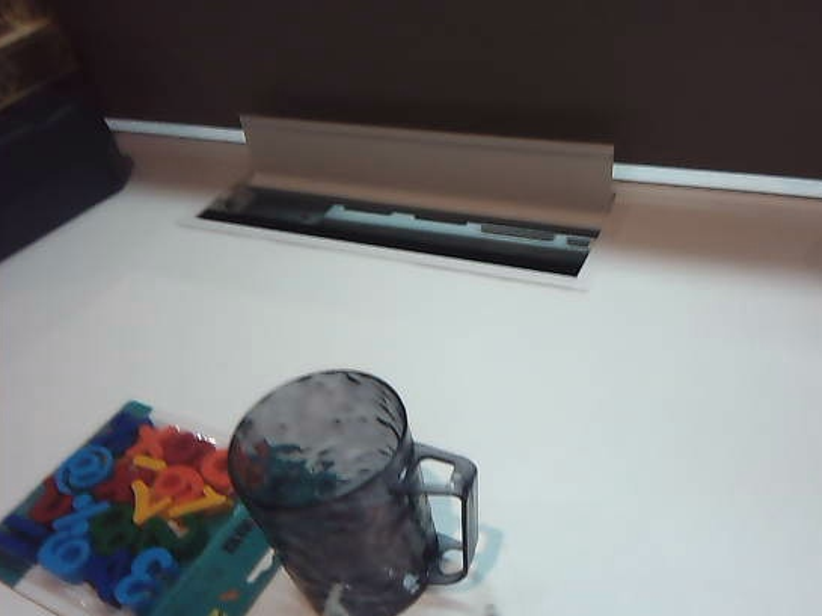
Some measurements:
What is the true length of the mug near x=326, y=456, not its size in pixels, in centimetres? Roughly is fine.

12

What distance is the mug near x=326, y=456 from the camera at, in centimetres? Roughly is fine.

34

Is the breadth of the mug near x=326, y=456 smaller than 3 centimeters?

No.

